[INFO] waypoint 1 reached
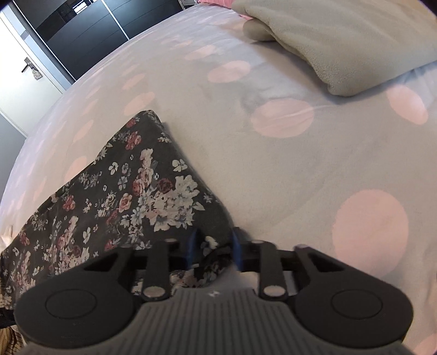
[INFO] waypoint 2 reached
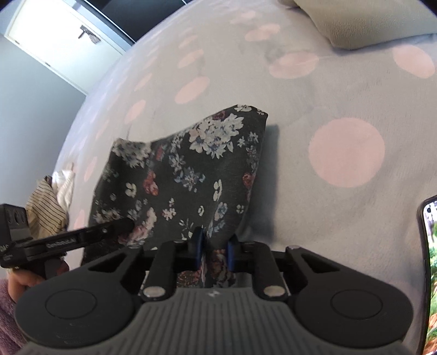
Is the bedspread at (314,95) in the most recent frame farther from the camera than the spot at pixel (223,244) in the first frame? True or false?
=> true
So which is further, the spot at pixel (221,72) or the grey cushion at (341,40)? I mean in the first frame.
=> the spot at pixel (221,72)
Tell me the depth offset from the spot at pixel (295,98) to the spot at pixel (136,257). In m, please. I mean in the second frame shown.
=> about -0.090m
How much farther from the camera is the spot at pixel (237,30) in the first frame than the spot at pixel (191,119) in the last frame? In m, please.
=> 0.144m
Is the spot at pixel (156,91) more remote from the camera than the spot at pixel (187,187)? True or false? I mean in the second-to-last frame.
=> true
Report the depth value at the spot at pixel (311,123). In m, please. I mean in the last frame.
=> about 0.147m
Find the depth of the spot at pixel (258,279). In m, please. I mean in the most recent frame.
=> about 0.063m
